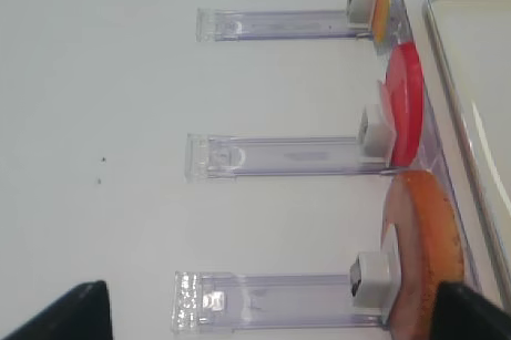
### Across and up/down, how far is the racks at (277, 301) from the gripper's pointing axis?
right 0.7 centimeters and down 12.7 centimeters

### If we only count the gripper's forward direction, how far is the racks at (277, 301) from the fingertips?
18.5 centimeters

